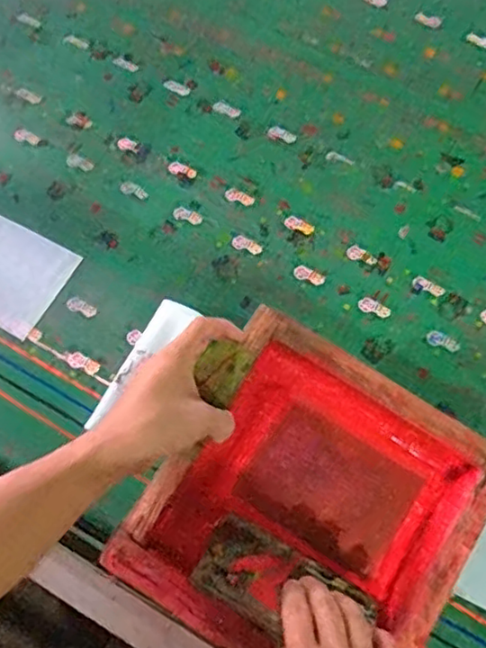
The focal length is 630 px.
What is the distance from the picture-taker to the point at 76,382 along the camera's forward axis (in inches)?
24.91

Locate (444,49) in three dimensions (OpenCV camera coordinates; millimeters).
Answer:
(251, -342, 804)

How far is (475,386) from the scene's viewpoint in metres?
0.632

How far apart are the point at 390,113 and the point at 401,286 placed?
22.9 cm

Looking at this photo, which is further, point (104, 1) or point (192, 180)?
point (104, 1)

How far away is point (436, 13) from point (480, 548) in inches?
25.78

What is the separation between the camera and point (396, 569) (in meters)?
0.550

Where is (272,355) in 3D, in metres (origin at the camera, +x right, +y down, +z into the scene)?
(0.026, 0.028, 0.559)

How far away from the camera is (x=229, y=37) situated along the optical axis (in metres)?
0.814

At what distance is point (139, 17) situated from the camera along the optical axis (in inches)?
32.37

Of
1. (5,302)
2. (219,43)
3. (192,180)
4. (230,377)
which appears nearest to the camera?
(230,377)

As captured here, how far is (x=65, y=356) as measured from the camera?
642 mm

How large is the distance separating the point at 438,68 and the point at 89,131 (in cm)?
43.4

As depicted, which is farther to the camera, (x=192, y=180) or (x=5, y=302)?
(x=192, y=180)

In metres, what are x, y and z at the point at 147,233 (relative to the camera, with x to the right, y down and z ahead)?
(-0.107, -0.100, 0.702)

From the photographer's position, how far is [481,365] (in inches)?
25.24

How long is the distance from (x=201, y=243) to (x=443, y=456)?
33.4 centimetres

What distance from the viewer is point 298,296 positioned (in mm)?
674

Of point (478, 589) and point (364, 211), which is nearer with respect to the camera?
point (478, 589)

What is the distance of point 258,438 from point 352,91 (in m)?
0.455

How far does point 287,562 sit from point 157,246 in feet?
1.178

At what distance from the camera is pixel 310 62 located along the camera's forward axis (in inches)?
31.25

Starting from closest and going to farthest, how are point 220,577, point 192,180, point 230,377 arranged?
point 220,577
point 230,377
point 192,180
